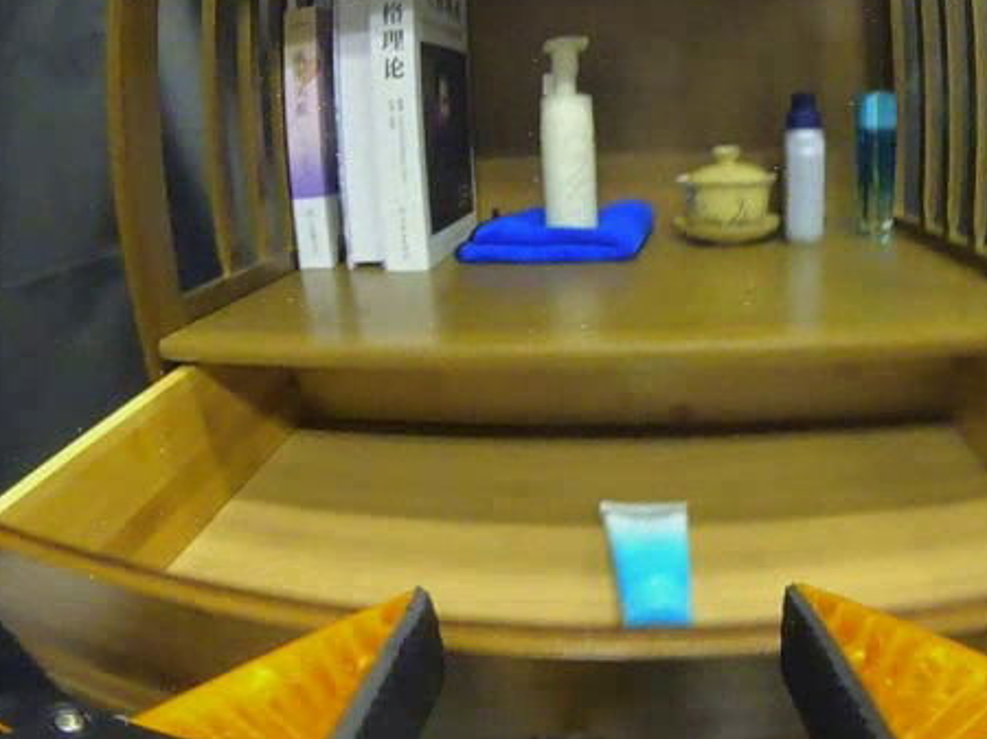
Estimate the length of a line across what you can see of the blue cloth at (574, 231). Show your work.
True size ≈ 14.1 cm
Edge pixels: (469, 237), (651, 228)
Size in the image = √((651 - 469)² + (237 - 228)²) = 182 px
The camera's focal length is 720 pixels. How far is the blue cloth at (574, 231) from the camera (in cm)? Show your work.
Depth = focal length · true size / size in the image = 720 · 14.1 / 182 = 55.8 cm
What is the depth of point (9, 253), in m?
0.686
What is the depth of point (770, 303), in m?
0.408
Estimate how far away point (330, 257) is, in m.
0.550
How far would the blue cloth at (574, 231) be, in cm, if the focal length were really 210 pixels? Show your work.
Depth = focal length · true size / size in the image = 210 · 14.1 / 182 = 16.3 cm
